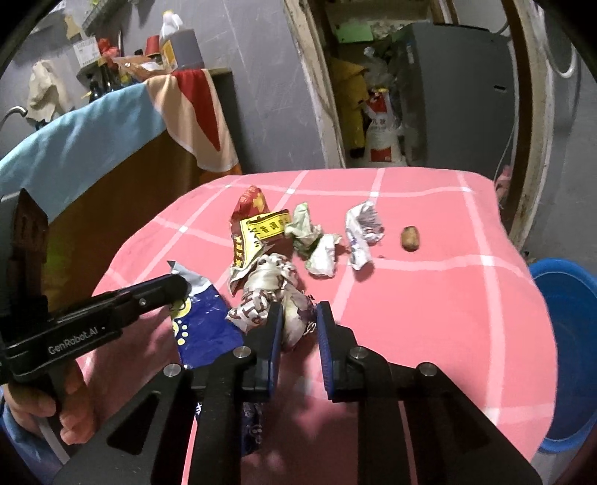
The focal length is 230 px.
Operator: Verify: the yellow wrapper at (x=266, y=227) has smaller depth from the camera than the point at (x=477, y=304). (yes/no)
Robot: No
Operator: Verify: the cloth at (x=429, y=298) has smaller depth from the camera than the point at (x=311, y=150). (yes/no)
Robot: Yes
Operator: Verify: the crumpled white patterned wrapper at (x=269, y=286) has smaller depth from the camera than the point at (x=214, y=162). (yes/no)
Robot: Yes
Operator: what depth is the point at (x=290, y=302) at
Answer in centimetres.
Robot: About 11.9 centimetres
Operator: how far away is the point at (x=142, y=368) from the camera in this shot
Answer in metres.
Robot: About 0.131 metres
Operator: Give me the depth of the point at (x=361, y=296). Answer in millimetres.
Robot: About 149 millimetres
